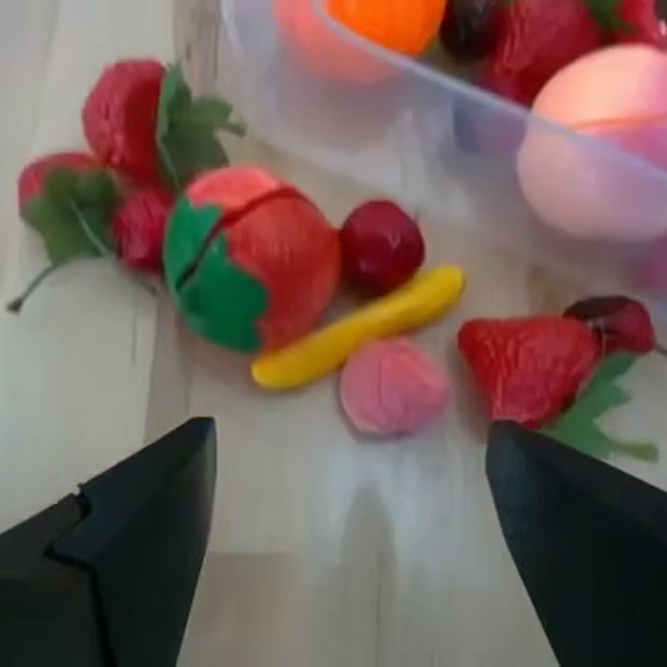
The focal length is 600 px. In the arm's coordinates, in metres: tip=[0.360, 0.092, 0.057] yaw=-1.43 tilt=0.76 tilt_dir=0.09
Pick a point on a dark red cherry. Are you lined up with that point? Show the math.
Dark red cherry: pixel (382, 245)
Where the gripper would land if it went straight down: (329, 491)
Error right in the picture ≈ 0.014 m
Error up in the picture ≈ 0.062 m
Picture right, in the arm's axes = (cos(yaw), sin(yaw)) = (cos(-1.43), sin(-1.43)) = (0.140, -0.990)
Picture up, in the arm's axes = (-sin(yaw), cos(yaw)) = (0.990, 0.140)
Move = error right × picture right + error up × picture up = 0.014 × (0.140, -0.990) + 0.062 × (0.990, 0.140) = (0.063, -0.005) m
New position = tip + move = (0.360, 0.092) + (0.063, -0.005) = (0.423, 0.087) m
Distance to move = √(0.063² + (-0.005)²) = 0.063 m
Lined up (within 0.02 m)? 0.063 ≥ 0.02, so no
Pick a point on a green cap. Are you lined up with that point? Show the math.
Green cap: pixel (226, 297)
Where the gripper would land if it went straight down: (329, 491)
Error right in the picture ≈ -0.026 m
Error up in the picture ≈ 0.038 m
Picture right, in the arm's axes = (cos(yaw), sin(yaw)) = (cos(-1.43), sin(-1.43)) = (0.140, -0.990)
Picture up, in the arm's axes = (-sin(yaw), cos(yaw)) = (0.990, 0.140)
Move = error right × picture right + error up × picture up = -0.026 × (0.140, -0.990) + 0.038 × (0.990, 0.140) = (0.034, 0.031) m
New position = tip + move = (0.360, 0.092) + (0.034, 0.031) = (0.394, 0.123) m
Distance to move = √(0.034² + 0.031²) = 0.046 m
Lined up (within 0.02 m)? 0.046 ≥ 0.02, so no
